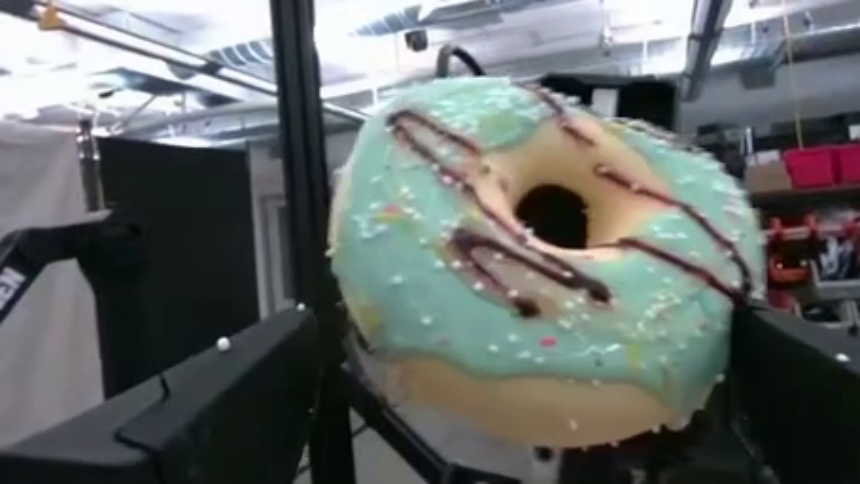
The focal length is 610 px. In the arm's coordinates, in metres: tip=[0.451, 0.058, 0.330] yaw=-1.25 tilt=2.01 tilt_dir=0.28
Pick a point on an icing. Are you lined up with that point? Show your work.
Icing: pixel (516, 311)
Where the gripper would land if lowered straight down: (527, 323)
Error right in the picture ≈ -0.003 m
Error up in the picture ≈ -0.014 m
Picture right, in the arm's axes = (cos(yaw), sin(yaw)) = (cos(-1.25), sin(-1.25)) = (0.315, -0.949)
Picture up, in the arm's axes = (-sin(yaw), cos(yaw)) = (0.949, 0.315)
Move = error right × picture right + error up × picture up = -0.003 × (0.315, -0.949) + (-0.014) × (0.949, 0.315) = (-0.014, -0.002) m
Goal = tip + move = (0.451, 0.058) + (-0.014, -0.002) = (0.437, 0.056) m
Length of the move = √((-0.014)² + (-0.002)²) = 0.014 m
Lined up (within 0.02 m)? 0.014 < 0.02, so yes
